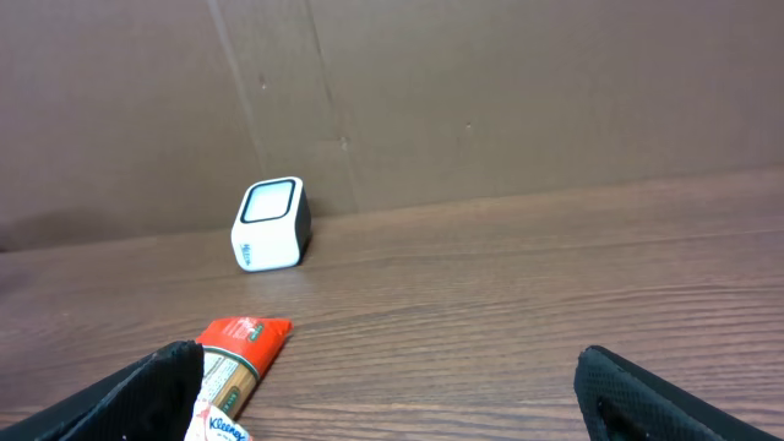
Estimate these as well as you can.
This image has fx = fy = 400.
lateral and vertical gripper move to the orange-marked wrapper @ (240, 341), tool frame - Left by 13.5 cm, down by 17.7 cm.
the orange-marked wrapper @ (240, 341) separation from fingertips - 30.3 cm.
